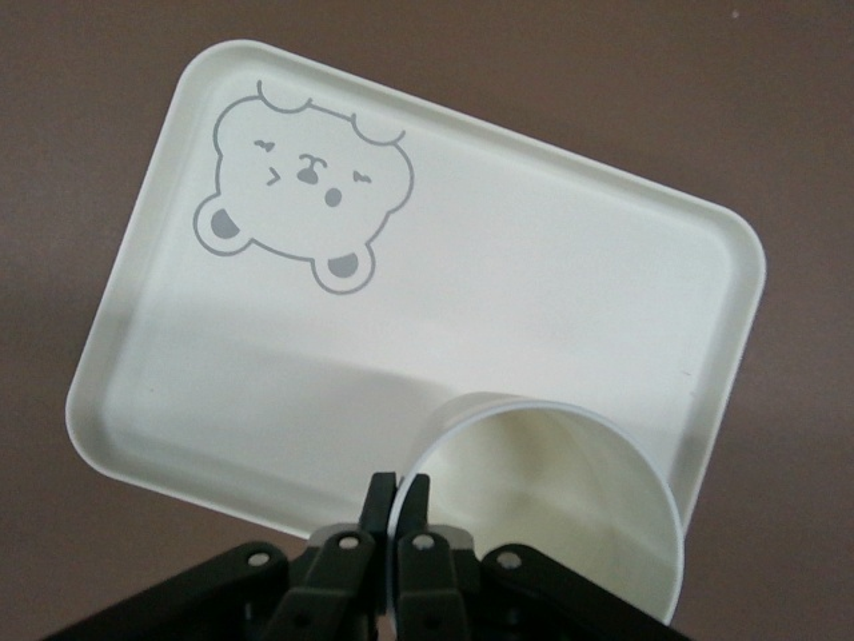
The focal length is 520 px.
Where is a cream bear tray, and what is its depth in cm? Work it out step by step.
Pixel: (351, 254)
Opposite edges: (125, 238), (712, 445)
Apparent size = sqrt((712 - 125)^2 + (445 - 238)^2) = 622 px
Actual size: about 30.7 cm
Distance = focal length * actual size / apparent size = 520 * 30.7 / 622 = 25.7 cm
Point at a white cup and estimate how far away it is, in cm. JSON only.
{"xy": [543, 474], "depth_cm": 21.1}
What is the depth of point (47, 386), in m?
0.254
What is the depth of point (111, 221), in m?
0.258
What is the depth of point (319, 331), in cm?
25.9
